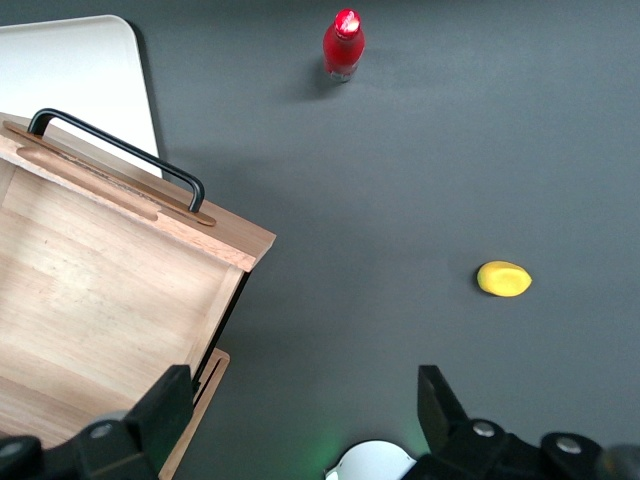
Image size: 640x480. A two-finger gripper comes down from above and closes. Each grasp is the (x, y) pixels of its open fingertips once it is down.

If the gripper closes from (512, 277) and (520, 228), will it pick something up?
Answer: No

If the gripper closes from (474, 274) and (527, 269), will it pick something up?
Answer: Yes

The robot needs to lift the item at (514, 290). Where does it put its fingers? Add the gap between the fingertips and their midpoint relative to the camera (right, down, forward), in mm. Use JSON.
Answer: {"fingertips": [[498, 300], [505, 252]], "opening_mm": 83, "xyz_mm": [295, 61, 641]}

